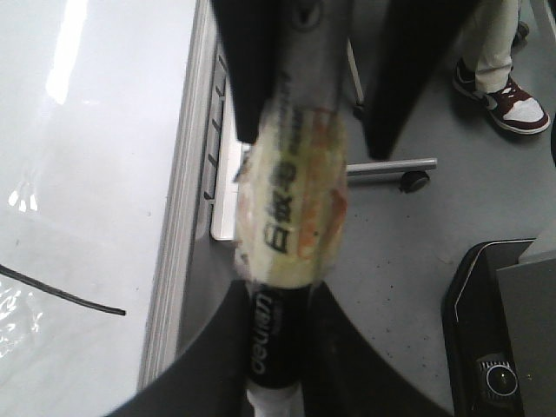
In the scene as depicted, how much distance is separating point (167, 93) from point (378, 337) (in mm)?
853

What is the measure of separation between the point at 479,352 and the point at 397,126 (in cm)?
84.5

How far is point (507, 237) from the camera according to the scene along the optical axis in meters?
0.99

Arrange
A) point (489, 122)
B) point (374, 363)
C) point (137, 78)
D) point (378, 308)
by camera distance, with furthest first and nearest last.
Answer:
point (489, 122), point (378, 308), point (137, 78), point (374, 363)

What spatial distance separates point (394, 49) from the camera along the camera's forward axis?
76mm

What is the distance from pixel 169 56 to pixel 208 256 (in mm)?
187

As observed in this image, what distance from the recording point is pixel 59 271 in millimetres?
212

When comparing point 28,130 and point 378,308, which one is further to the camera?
point 378,308

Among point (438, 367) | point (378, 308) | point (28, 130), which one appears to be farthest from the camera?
point (378, 308)

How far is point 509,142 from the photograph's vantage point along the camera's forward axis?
42.29 inches

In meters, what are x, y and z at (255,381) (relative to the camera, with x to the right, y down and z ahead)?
(-0.005, 0.042, 0.095)

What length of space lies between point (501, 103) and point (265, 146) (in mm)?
1131

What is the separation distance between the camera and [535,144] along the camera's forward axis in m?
1.06

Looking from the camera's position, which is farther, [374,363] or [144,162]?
[144,162]

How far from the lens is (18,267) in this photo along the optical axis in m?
0.20

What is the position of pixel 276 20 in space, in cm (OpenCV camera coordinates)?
(0.0, -3.2, 8.1)

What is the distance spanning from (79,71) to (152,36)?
58 mm

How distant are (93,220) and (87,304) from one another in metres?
0.04

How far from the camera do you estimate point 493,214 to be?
101.7 cm

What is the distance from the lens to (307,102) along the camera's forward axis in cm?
8.4

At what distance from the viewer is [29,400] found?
0.19 m

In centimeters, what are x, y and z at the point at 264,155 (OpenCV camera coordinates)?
(-0.3, -0.7, 8.7)

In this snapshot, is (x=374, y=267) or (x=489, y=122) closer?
(x=374, y=267)
